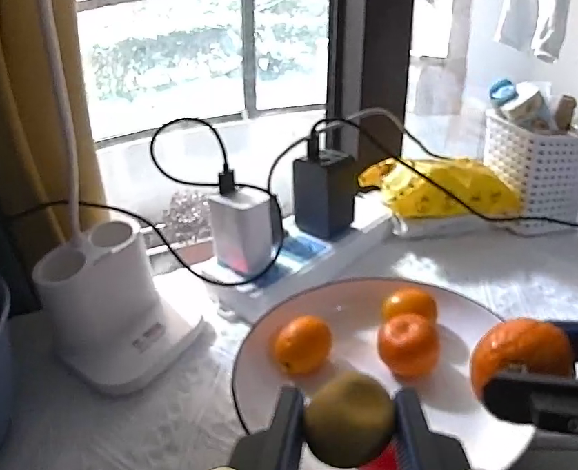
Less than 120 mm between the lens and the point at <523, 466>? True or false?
false
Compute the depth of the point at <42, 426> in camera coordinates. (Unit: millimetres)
218 mm
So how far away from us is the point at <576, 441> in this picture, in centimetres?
18.5 cm
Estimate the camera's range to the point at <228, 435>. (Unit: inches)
8.6 in
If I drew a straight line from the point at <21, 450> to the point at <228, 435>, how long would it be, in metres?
0.138 m
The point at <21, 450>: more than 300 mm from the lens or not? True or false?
false
